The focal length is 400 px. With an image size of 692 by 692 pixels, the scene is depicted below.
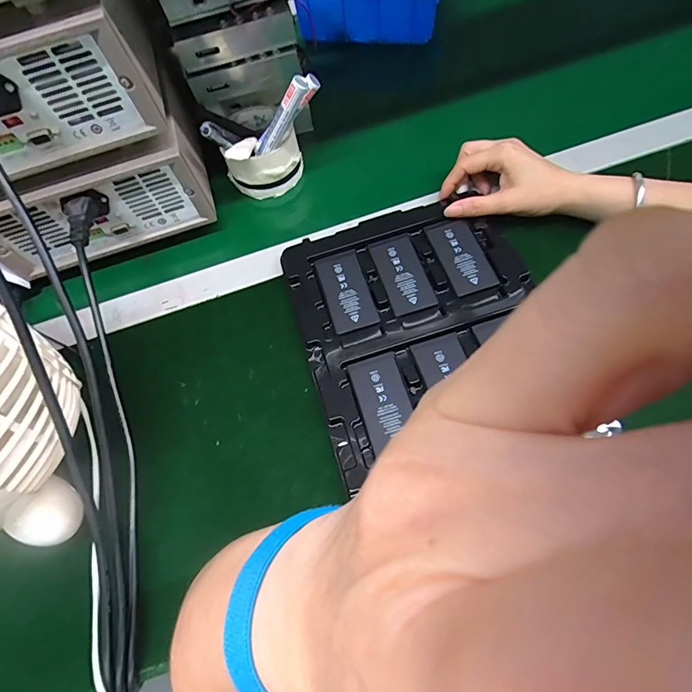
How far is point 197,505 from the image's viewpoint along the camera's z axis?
33.5 cm

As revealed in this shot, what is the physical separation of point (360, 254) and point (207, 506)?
27.0 cm

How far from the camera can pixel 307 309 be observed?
0.385m

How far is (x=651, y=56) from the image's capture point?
0.718 meters

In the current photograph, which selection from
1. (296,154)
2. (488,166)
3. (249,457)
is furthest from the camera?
(296,154)

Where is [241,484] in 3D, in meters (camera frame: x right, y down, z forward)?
(-0.088, 0.116, 0.340)

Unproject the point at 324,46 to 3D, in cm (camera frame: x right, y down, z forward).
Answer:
(-2.7, -38.1, 51.4)

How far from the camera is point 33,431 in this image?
10.29 inches

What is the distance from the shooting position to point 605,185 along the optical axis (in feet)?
1.225

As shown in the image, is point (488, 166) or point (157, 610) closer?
point (157, 610)

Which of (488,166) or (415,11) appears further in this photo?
(415,11)

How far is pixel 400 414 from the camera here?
33.8 centimetres

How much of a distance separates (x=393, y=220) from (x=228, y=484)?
0.297 metres

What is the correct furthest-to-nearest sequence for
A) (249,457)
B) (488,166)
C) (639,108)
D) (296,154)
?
(639,108) > (296,154) > (488,166) > (249,457)

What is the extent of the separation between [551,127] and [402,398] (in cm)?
116.5

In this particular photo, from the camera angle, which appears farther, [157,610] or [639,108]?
[639,108]

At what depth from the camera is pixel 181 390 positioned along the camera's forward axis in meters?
0.376

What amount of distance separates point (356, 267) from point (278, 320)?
0.093m

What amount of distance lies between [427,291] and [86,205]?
31.9cm

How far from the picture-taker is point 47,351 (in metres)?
0.284

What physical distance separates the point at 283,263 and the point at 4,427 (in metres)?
0.260

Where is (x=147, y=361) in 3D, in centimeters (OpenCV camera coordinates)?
(-19.2, 1.5, 39.0)

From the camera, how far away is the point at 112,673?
28.5 centimetres
